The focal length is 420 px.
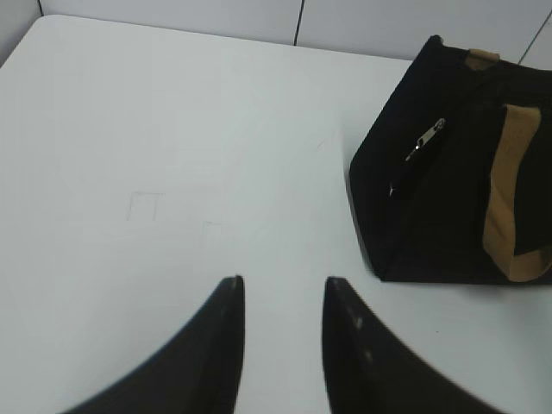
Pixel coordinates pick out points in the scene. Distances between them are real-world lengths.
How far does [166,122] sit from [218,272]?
221mm

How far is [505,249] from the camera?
0.342 meters

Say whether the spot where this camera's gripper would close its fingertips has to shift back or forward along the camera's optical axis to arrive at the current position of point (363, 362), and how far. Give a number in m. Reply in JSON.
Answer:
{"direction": "back", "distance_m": 0.043}

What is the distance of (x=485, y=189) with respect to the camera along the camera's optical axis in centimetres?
32.6

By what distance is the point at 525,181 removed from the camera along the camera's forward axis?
0.323 meters

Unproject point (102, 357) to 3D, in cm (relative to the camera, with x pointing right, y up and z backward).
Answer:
(-13.7, -12.6, -33.3)

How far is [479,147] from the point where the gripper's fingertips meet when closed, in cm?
24.0

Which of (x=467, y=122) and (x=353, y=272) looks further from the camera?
(x=353, y=272)

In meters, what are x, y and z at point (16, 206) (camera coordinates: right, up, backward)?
(-0.251, -0.011, -0.410)

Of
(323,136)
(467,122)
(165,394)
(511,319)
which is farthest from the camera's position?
(323,136)

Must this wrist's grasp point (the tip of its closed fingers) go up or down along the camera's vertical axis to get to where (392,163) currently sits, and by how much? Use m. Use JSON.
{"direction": "up", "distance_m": 0.061}

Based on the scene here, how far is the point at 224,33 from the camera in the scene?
656 millimetres

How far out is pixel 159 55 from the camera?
617mm

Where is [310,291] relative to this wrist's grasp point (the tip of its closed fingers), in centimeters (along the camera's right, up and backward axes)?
(2.7, -5.8, -27.6)

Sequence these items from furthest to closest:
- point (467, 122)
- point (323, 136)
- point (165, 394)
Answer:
point (323, 136), point (467, 122), point (165, 394)

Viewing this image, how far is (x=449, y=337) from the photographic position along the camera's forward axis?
1.255 ft

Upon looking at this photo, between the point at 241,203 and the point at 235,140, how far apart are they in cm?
10.1

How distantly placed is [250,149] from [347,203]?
0.135 m

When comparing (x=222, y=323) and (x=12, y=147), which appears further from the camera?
(x=12, y=147)

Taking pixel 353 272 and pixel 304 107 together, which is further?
pixel 304 107

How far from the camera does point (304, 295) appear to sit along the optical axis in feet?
1.291

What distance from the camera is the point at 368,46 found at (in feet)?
2.113

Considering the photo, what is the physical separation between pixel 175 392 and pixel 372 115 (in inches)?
22.19

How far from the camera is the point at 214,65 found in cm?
62.3

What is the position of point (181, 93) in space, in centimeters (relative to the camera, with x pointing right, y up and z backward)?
(-12.9, 13.6, -56.5)

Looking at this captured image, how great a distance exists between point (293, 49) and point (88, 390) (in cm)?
55.6
